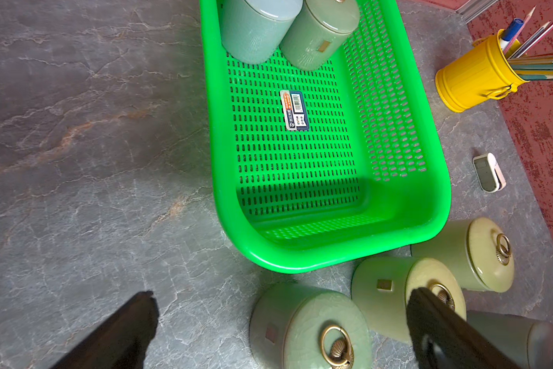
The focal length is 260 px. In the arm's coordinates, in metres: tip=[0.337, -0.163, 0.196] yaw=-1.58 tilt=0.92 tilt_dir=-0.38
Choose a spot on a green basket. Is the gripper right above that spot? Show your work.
Green basket: pixel (335, 193)
Spot straight below the gripper: (199, 277)
Error right in the picture ~ 0.163 m
Error up in the picture ~ 0.091 m
Picture right, in the arm's axes = (cos(yaw), sin(yaw)) = (cos(-1.58), sin(-1.58)) = (-0.009, -1.000)
Picture up, in the arm's axes = (-sin(yaw), cos(yaw)) = (1.000, -0.009)
Move = error right * picture right + error up * picture up = 0.163 * (-0.009, -1.000) + 0.091 * (1.000, -0.009) = (0.090, -0.164) m
Goal = tip + move = (0.337, -0.163) + (0.090, -0.164) = (0.427, -0.327) m
Distance to move = sqrt(0.090**2 + (-0.164)**2) = 0.187 m
Lined up (within 0.02 m)? 0.187 >= 0.02, so no
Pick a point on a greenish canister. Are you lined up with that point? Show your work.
Greenish canister: pixel (309, 337)
Spot straight below the gripper: (199, 277)
Error right in the picture ~ 0.067 m
Error up in the picture ~ -0.035 m
Picture right, in the arm's axes = (cos(yaw), sin(yaw)) = (cos(-1.58), sin(-1.58)) = (-0.009, -1.000)
Picture up, in the arm's axes = (-sin(yaw), cos(yaw)) = (1.000, -0.009)
Move = error right * picture right + error up * picture up = 0.067 * (-0.009, -1.000) + (-0.035) * (1.000, -0.009) = (-0.036, -0.067) m
Goal = tip + move = (0.337, -0.163) + (-0.036, -0.067) = (0.301, -0.230) m
Distance to move = sqrt((-0.036)**2 + (-0.067)**2) = 0.076 m
Lined up (within 0.02 m)? 0.076 >= 0.02, so no
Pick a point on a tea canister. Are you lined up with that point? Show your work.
Tea canister: pixel (262, 3)
Spot straight below the gripper: (199, 277)
Error right in the picture ~ 0.022 m
Error up in the picture ~ 0.240 m
Picture right, in the arm's axes = (cos(yaw), sin(yaw)) = (cos(-1.58), sin(-1.58)) = (-0.009, -1.000)
Picture up, in the arm's axes = (-sin(yaw), cos(yaw)) = (1.000, -0.009)
Move = error right * picture right + error up * picture up = 0.022 * (-0.009, -1.000) + 0.240 * (1.000, -0.009) = (0.240, -0.024) m
Goal = tip + move = (0.337, -0.163) + (0.240, -0.024) = (0.577, -0.187) m
Distance to move = sqrt(0.240**2 + (-0.024)**2) = 0.241 m
Lined up (within 0.02 m)? 0.241 >= 0.02, so no
